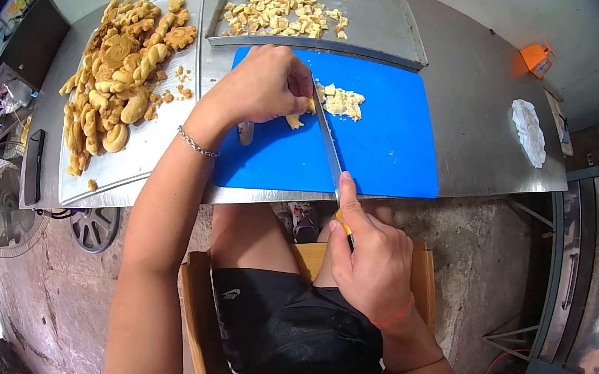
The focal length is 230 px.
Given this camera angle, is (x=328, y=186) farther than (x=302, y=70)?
Yes

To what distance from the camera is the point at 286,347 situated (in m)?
0.33

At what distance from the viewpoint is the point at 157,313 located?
195 millimetres

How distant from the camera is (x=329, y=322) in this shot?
375 millimetres

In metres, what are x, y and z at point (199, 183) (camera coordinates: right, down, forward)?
(-0.117, -0.005, 0.254)

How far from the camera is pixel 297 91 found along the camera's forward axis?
30.7 cm

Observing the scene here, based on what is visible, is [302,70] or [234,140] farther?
[234,140]

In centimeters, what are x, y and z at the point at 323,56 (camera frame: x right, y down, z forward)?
(4.0, -22.3, 34.8)

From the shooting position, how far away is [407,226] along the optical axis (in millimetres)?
1170

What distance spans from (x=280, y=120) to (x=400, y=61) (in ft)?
0.85

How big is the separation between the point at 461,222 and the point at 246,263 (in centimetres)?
137.3

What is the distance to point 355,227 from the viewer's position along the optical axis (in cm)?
23.1

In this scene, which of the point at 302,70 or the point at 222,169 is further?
the point at 222,169

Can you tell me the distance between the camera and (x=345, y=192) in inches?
10.18

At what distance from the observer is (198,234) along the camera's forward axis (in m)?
1.02

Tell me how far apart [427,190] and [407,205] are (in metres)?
0.92

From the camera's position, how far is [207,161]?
244mm

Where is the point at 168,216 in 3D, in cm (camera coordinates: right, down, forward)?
(-14.5, 3.2, 22.7)

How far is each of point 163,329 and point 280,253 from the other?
334 mm

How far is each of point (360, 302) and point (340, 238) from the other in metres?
0.08

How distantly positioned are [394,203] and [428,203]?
0.789 ft
